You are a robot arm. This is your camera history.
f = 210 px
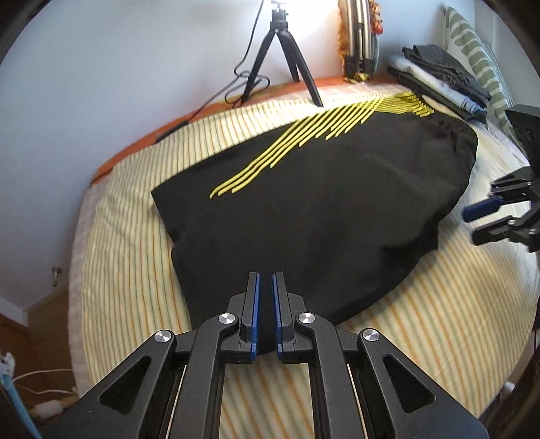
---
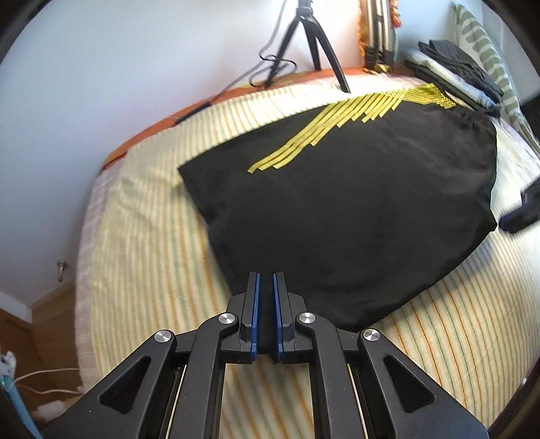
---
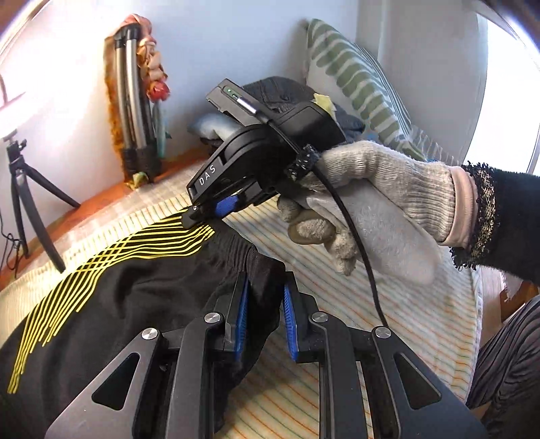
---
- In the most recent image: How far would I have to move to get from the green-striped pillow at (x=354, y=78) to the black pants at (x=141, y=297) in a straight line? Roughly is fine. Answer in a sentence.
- The 3D distance between the green-striped pillow at (x=354, y=78) and the black pants at (x=141, y=297) comes to 0.74 m.
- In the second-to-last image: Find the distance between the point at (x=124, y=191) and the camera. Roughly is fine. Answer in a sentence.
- Measured from the camera, the point at (x=124, y=191) is 0.23 m away.
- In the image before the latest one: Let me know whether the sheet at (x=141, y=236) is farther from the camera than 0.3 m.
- no
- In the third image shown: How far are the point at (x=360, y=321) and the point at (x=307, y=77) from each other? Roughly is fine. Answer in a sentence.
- The segment joining the point at (x=360, y=321) and the point at (x=307, y=77) has a length of 0.71 m.
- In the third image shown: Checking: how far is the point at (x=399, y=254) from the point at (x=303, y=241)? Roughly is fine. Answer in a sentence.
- The estimated distance from the point at (x=303, y=241) to the point at (x=399, y=254) is 0.07 m.
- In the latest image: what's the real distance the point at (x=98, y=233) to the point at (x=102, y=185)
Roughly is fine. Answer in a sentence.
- distance from the point at (x=98, y=233) to the point at (x=102, y=185) is roughly 0.15 m
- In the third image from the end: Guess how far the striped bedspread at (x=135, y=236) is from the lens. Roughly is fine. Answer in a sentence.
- Looking through the camera, the striped bedspread at (x=135, y=236) is about 0.21 m away.
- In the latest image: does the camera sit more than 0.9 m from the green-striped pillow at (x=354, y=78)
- no
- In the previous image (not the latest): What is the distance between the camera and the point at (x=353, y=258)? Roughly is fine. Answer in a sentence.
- Seen from the camera, the point at (x=353, y=258) lies at a depth of 0.13 m.
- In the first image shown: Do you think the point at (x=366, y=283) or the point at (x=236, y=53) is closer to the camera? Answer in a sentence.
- Out of the point at (x=366, y=283) and the point at (x=236, y=53), closest to the camera is the point at (x=366, y=283).
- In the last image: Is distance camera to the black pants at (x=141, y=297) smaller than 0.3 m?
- yes
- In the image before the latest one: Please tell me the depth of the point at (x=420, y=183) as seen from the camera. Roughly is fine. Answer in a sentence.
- The camera sees the point at (x=420, y=183) at a depth of 0.15 m.
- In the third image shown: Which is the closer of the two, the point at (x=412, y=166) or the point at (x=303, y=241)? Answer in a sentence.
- Depth-wise, of the point at (x=412, y=166) and the point at (x=303, y=241), the nearer is the point at (x=412, y=166).
